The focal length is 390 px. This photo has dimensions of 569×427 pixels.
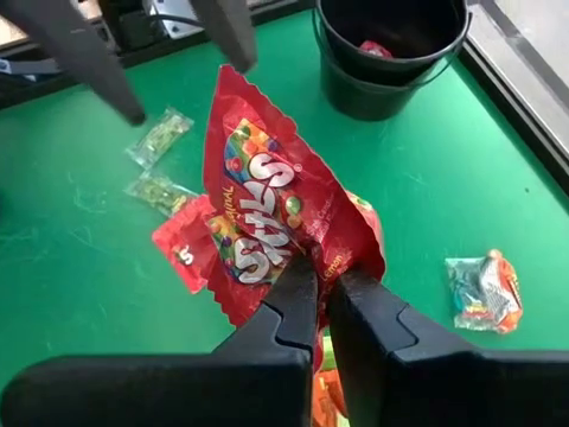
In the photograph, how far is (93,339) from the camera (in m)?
0.352

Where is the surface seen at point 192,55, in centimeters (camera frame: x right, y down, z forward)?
(-11.3, -19.5, 47.5)

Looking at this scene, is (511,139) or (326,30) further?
(511,139)

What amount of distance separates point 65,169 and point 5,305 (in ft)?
0.476

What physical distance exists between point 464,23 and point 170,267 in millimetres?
365

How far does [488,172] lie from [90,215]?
0.433m

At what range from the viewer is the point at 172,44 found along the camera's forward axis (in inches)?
18.36

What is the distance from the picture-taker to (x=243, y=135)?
0.115 meters

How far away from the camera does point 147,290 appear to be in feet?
1.215

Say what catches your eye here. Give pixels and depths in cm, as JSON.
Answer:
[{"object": "red candy packet", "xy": [272, 214], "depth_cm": 10.9}]

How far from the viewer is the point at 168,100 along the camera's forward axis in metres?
0.450

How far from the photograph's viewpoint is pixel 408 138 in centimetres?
44.2

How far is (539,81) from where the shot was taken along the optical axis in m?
1.531

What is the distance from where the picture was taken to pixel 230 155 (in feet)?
0.382

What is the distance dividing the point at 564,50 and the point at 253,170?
2040 millimetres

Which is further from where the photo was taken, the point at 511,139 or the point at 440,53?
the point at 511,139

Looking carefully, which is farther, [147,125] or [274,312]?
[147,125]

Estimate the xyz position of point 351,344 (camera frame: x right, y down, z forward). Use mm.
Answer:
(14, 27, 78)
